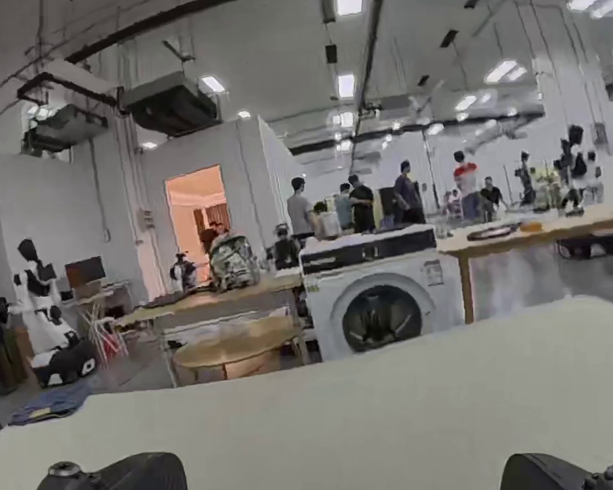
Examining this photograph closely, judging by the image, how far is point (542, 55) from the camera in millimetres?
5353

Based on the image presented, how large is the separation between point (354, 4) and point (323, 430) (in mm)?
4531

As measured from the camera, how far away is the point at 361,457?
0.559m

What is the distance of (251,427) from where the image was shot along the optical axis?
2.463 feet

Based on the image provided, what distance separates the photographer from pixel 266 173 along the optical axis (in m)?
6.533

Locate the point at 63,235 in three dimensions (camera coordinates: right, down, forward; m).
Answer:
(-3.873, -0.247, 5.171)

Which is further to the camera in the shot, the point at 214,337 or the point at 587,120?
the point at 587,120

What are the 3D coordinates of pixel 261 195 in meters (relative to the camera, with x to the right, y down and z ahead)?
(-0.807, -0.889, 6.537)

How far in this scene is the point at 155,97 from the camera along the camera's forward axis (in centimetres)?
505.5

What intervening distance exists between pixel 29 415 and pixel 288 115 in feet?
29.610

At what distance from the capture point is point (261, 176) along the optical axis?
6532mm

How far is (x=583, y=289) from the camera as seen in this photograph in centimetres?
264.9

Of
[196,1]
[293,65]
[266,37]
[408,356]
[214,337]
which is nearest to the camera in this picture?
[408,356]

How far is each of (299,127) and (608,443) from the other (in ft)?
30.612

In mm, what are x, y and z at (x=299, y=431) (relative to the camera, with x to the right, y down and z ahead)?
(-20, 379, 695)

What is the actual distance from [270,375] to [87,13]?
6665mm

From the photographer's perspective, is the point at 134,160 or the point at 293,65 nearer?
the point at 134,160

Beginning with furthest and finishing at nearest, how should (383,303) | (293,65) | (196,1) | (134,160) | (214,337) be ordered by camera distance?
(293,65), (134,160), (196,1), (214,337), (383,303)

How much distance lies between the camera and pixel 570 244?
3.551m

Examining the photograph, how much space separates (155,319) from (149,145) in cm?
596.9

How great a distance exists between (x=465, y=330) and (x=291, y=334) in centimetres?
104.3

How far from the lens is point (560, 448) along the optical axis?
0.411 m

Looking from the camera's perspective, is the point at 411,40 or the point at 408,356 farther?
the point at 411,40
